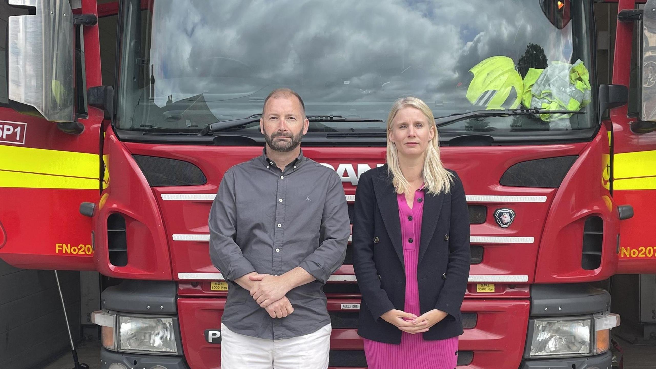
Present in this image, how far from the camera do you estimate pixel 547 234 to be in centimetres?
271

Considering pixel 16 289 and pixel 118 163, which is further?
pixel 16 289

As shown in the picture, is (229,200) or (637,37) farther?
(637,37)

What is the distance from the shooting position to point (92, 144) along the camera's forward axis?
3162 mm

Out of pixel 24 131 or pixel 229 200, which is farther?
pixel 24 131

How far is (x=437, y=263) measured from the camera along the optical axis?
7.95ft

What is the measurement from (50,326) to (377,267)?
4411 mm

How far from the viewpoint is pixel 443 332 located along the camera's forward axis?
245 centimetres

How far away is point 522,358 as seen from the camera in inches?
111

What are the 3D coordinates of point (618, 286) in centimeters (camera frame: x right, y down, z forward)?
(370, 130, 740)

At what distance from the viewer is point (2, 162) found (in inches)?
122

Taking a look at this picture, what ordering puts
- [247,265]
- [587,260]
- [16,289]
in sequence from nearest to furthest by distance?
[247,265]
[587,260]
[16,289]

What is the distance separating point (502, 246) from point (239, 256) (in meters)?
1.24

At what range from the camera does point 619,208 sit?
2.97 m

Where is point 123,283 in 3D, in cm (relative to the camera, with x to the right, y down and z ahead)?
(-105, 51, 299)

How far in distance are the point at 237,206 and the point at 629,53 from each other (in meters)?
2.16

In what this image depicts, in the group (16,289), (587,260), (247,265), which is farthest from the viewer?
(16,289)

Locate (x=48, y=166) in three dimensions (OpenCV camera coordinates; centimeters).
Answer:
(-151, -10, 314)

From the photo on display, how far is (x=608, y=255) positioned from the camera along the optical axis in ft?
9.08

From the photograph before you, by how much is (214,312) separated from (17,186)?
131cm

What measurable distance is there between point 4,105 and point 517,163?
2647mm

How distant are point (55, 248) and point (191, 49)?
1.31 metres

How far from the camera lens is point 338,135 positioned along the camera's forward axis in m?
2.76
